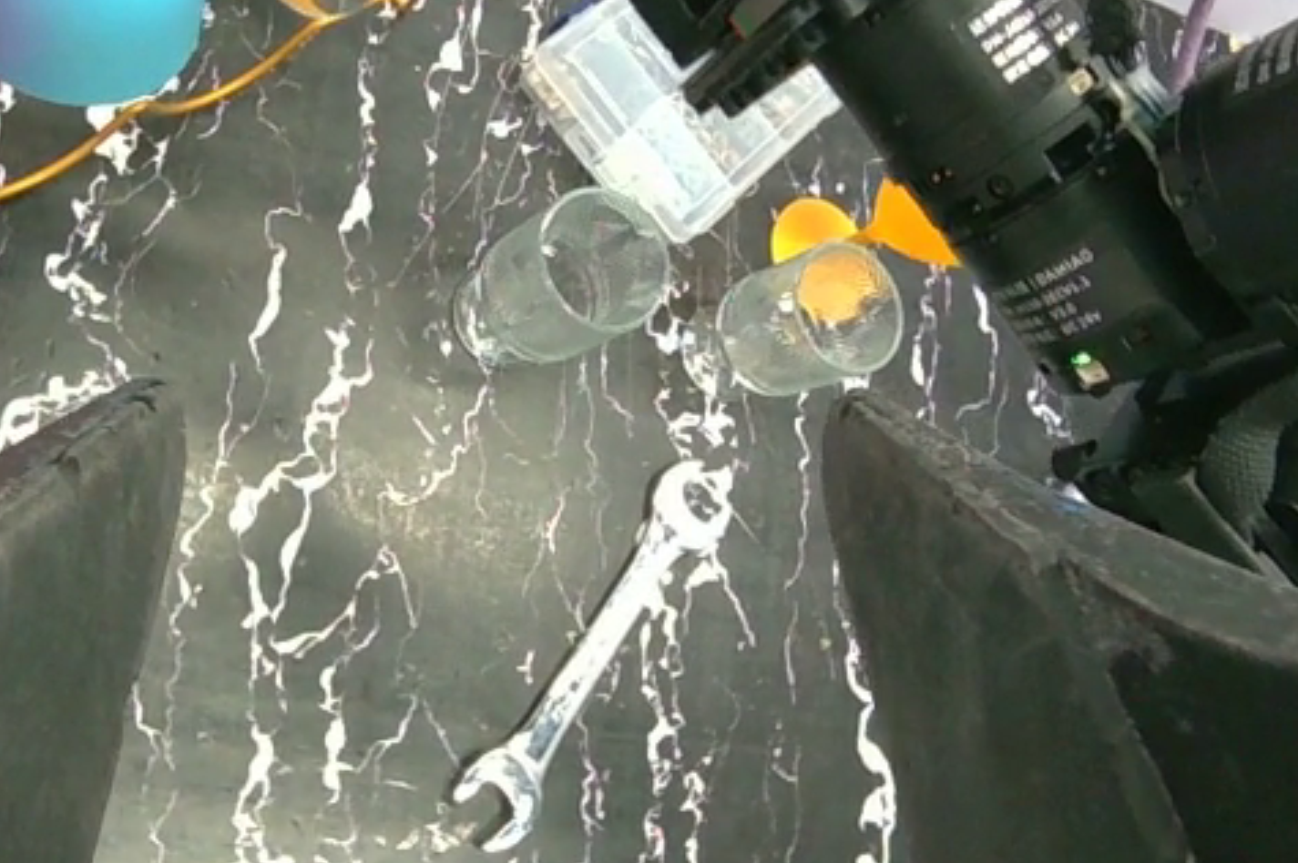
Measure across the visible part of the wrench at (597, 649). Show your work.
True size ≈ 19.6 cm
Opposite edges: (502, 793), (709, 481)
Size in the image = √((709 − 502)² + (793 − 481)²) = 374 px
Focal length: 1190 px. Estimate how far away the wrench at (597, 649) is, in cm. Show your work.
Distance = focal length × true size ÷ size in the image = 1190 × 19.6 ÷ 374 = 62.4 cm
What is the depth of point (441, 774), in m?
0.552
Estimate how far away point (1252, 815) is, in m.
0.063
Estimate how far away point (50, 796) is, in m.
0.108
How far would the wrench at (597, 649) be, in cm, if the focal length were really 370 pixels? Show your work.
Distance = focal length × true size ÷ size in the image = 370 × 19.6 ÷ 374 = 19.4 cm
